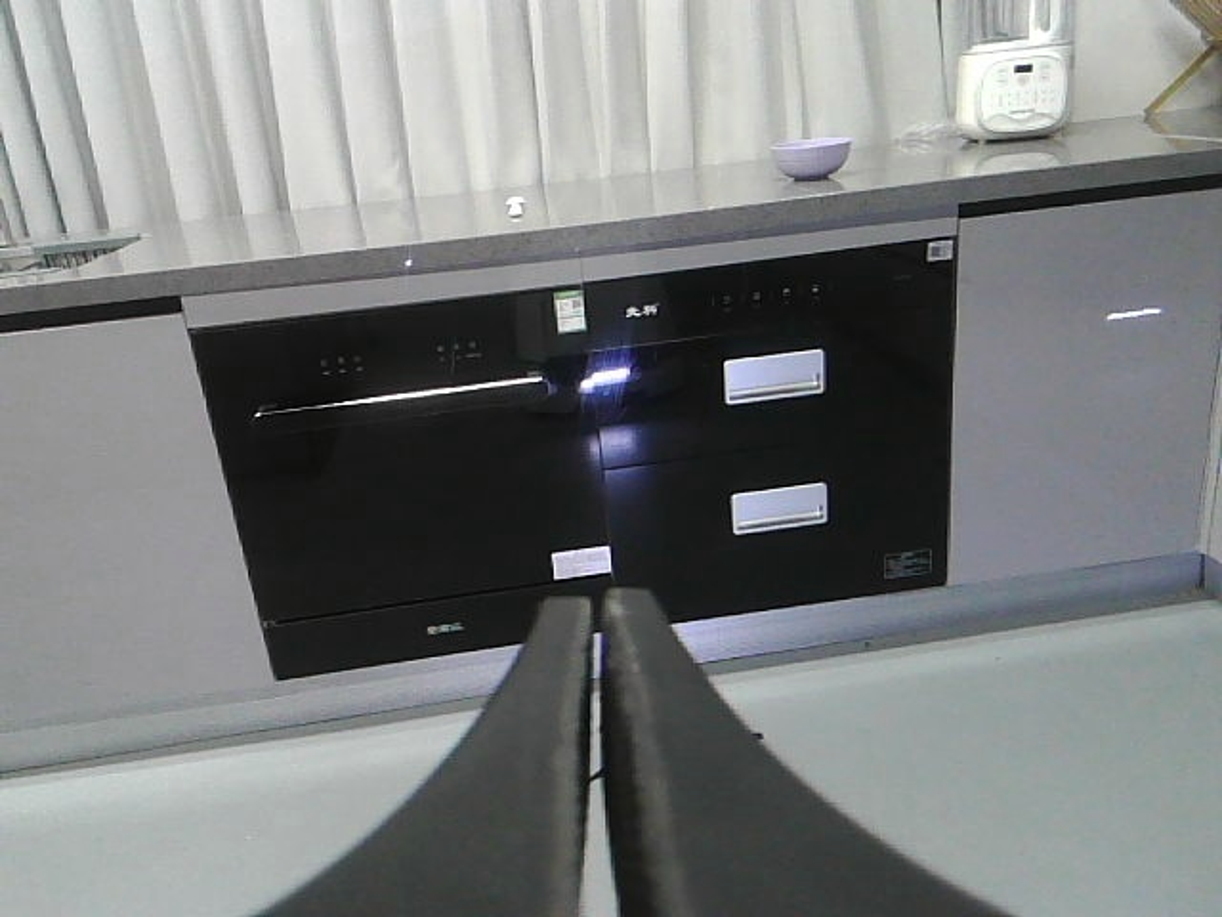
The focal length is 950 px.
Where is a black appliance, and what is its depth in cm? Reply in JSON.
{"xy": [718, 438], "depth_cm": 155.0}
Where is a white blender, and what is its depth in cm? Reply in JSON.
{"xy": [1016, 62], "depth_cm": 174.6}
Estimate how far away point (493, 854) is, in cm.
6.5
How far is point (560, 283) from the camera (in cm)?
143.2
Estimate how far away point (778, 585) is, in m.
1.661
